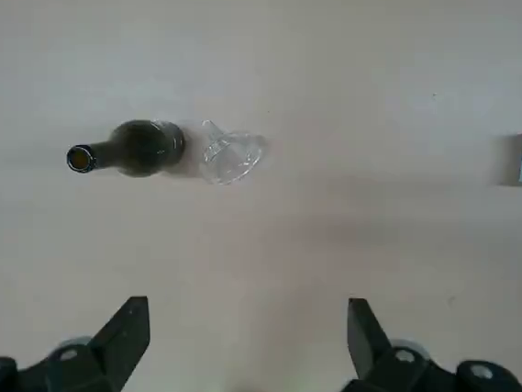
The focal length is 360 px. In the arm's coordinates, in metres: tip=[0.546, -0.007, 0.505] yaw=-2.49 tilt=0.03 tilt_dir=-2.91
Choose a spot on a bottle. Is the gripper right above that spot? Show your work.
Bottle: at (140, 148)
Where the gripper would land: (262, 179)
Error right in the image ≈ -0.164 m
Error up in the image ≈ 0.062 m
Image right, in the arm's axes = (cos(yaw), sin(yaw)) = (cos(-2.49), sin(-2.49)) = (-0.795, -0.606)
Image up, in the arm's axes = (-sin(yaw), cos(yaw)) = (0.606, -0.795)
Move = error right * image right + error up * image up = -0.164 * (-0.795, -0.606) + 0.062 * (0.606, -0.795) = (0.168, 0.050) m
New position = tip + move = (0.546, -0.007) + (0.168, 0.050) = (0.714, 0.043) m
Distance to move = sqrt(0.168^2 + 0.050^2) = 0.175 m
Lined up (within 0.02 m)? 0.175 >= 0.02, so no
